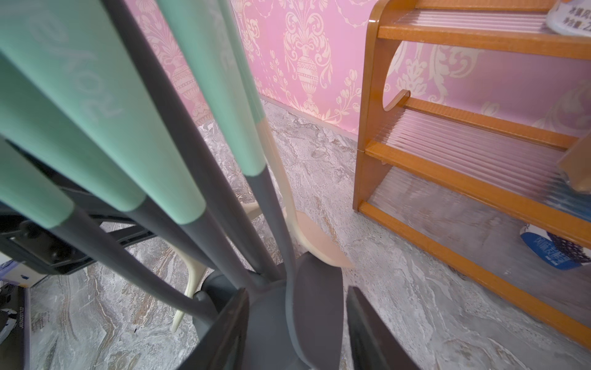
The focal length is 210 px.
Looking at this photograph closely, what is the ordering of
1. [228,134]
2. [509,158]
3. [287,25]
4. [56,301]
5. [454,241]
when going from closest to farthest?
[228,134] → [509,158] → [454,241] → [56,301] → [287,25]

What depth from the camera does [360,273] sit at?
340 millimetres

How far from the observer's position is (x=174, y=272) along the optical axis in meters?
0.387

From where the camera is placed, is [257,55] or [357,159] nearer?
[357,159]

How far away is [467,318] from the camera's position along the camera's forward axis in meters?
0.284

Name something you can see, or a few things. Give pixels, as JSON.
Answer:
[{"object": "blue pack", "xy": [555, 253]}]

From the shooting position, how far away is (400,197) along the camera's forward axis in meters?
0.415

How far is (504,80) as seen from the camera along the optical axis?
304 mm

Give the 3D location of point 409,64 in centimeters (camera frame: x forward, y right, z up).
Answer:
(38.3, 21.1, 20.2)

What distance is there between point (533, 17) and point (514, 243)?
1.010ft

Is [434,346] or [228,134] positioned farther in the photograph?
[434,346]

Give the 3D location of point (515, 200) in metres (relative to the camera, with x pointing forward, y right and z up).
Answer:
(0.212, 0.225, -0.018)

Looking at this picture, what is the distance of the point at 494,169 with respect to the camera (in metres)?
0.246

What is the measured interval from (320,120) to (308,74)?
123mm

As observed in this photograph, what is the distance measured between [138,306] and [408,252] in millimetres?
472

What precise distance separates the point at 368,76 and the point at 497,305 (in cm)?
34.1

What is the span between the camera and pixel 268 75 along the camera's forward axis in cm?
71.7

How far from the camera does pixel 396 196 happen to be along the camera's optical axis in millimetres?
417
